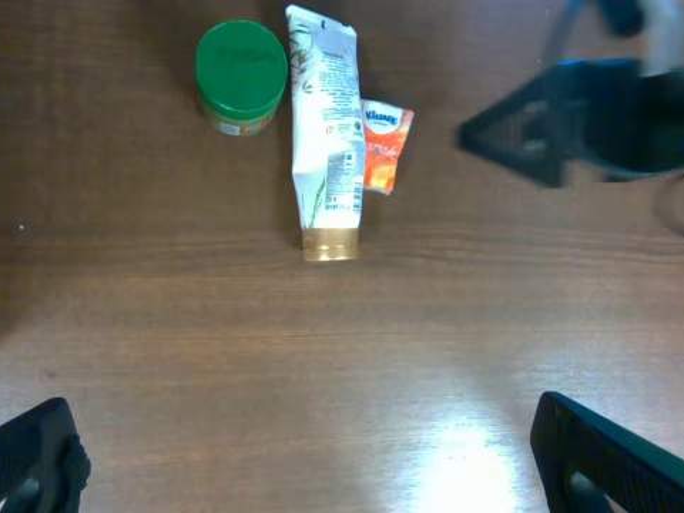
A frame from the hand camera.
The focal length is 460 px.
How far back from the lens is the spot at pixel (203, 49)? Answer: Roughly 12 inches.
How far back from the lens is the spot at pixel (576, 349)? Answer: Roughly 19 inches.
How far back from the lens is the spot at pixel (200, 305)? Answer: Roughly 16 inches.
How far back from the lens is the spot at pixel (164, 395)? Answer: Roughly 16 inches.
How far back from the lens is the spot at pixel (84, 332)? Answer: Roughly 15 inches.
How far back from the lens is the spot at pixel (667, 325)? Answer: Roughly 20 inches.
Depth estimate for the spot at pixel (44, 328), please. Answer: Roughly 15 inches.
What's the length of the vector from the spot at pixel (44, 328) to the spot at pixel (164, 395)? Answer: Roughly 5 inches.
